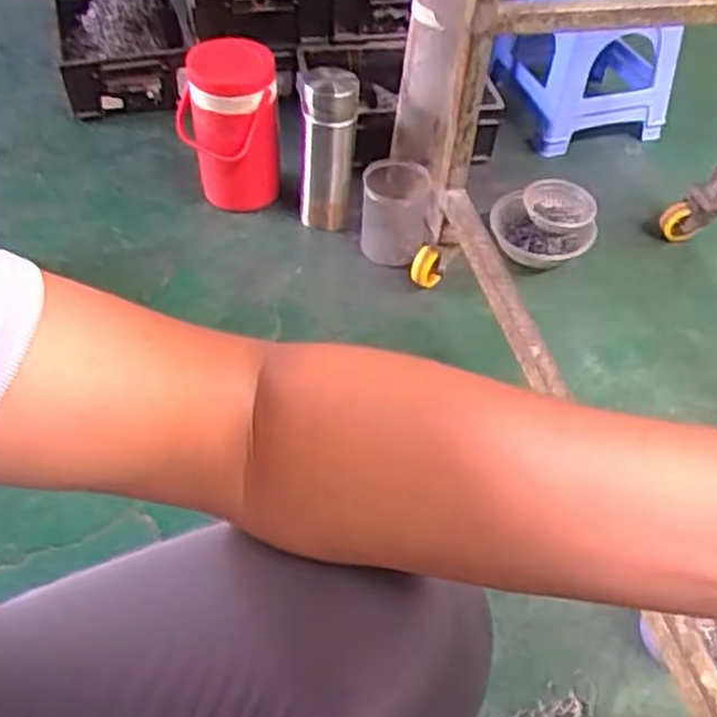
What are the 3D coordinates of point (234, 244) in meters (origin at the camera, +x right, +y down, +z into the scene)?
(-0.205, -0.189, 1.294)

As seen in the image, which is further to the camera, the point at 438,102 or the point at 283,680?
the point at 438,102

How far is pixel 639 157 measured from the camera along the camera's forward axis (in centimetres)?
157.1

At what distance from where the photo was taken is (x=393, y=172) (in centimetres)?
122.6

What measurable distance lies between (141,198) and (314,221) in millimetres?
304

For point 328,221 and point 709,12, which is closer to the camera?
point 709,12

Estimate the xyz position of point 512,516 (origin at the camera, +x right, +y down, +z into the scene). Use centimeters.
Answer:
(4.9, 5.0, 24.7)

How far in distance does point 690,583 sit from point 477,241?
85.5 cm

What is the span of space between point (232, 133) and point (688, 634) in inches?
35.48

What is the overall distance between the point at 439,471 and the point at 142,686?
7.29 inches

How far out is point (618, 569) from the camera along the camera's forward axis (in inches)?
9.00

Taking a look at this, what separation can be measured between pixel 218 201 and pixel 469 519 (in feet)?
3.666

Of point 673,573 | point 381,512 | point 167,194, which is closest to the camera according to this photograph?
point 673,573

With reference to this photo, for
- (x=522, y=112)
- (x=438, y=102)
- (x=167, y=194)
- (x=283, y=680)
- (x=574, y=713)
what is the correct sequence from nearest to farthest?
1. (x=283, y=680)
2. (x=574, y=713)
3. (x=438, y=102)
4. (x=167, y=194)
5. (x=522, y=112)

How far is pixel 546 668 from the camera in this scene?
835 mm

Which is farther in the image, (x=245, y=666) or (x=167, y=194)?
(x=167, y=194)

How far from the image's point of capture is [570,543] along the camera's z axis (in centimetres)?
23.6

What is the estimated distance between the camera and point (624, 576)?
229 mm

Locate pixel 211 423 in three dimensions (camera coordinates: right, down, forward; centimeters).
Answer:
(-5.8, 2.6, 30.7)

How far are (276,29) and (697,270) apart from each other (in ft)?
2.803

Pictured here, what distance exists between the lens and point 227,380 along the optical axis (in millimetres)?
319

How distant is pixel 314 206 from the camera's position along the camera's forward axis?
124.8 cm

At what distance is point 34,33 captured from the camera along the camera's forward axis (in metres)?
1.540
